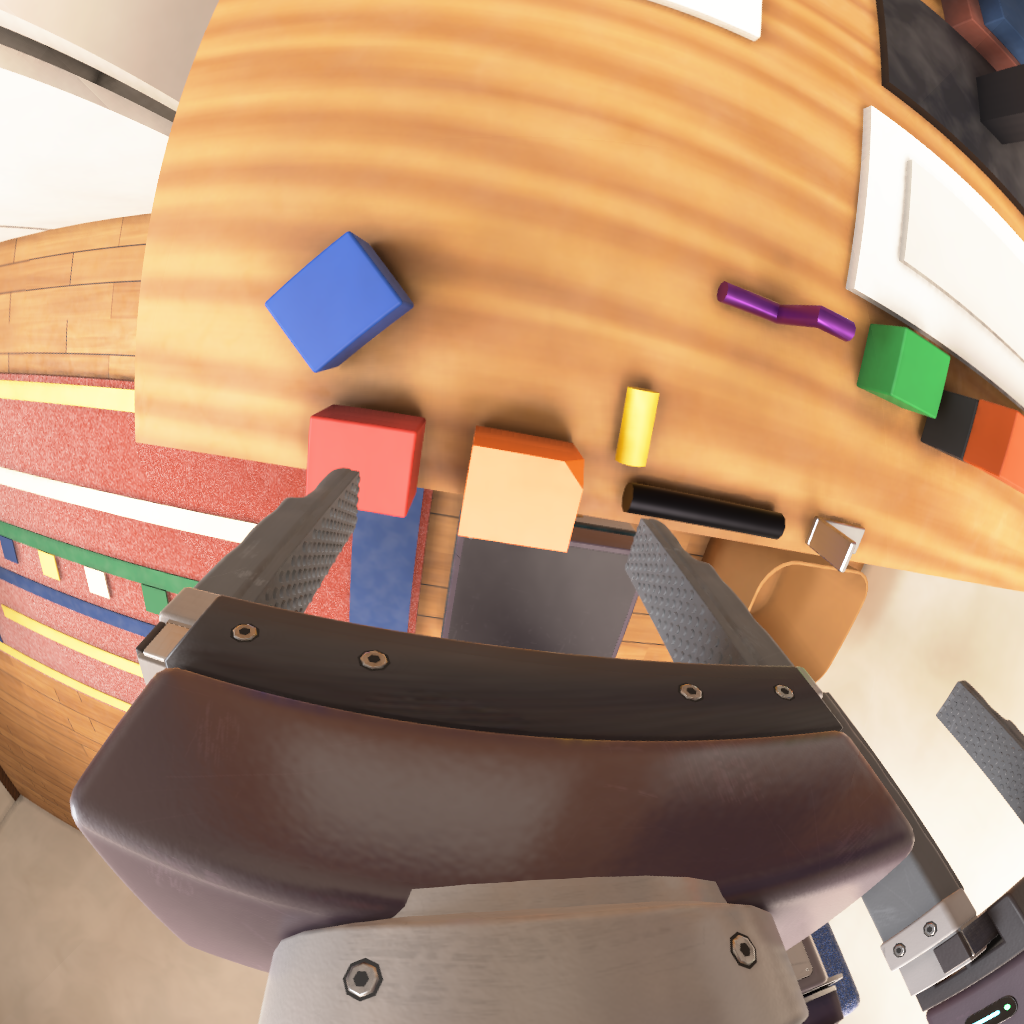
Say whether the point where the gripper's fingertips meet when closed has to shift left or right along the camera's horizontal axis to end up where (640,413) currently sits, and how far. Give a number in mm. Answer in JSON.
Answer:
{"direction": "right", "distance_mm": 79}

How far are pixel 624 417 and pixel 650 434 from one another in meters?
0.018

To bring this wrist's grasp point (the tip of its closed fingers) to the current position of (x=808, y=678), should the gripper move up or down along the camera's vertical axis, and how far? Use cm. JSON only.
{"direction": "down", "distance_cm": 3.5}

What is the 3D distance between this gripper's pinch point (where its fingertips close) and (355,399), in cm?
14.4

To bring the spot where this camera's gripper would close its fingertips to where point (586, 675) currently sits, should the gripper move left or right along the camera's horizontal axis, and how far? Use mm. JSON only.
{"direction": "right", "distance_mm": 17}

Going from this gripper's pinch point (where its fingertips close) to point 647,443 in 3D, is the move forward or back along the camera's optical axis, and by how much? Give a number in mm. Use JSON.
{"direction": "forward", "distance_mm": 88}

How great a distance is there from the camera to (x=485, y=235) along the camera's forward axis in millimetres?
241

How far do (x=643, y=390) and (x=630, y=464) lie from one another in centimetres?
4.4

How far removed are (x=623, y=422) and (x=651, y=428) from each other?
0.017m

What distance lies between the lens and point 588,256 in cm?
24.7

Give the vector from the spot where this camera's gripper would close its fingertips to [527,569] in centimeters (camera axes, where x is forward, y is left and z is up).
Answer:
(75.0, -3.6, -10.9)

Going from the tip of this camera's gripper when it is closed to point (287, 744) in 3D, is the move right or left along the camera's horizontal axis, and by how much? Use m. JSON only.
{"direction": "left", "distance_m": 0.021}

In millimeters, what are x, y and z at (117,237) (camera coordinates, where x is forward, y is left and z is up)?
(812, 1049, 730)

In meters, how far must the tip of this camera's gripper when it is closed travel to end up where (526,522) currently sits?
0.069

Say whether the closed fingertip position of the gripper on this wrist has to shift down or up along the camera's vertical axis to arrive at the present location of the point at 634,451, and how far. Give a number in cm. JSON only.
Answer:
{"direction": "up", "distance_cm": 4.0}

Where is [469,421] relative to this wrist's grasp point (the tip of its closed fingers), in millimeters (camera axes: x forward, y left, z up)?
(96, 20, 58)

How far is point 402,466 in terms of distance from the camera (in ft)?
0.817

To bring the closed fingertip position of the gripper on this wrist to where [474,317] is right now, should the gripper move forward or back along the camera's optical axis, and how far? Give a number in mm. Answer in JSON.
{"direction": "forward", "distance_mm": 73}

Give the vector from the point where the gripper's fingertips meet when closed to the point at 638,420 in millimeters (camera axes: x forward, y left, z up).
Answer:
(81, -78, 57)

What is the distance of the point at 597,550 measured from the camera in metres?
0.928
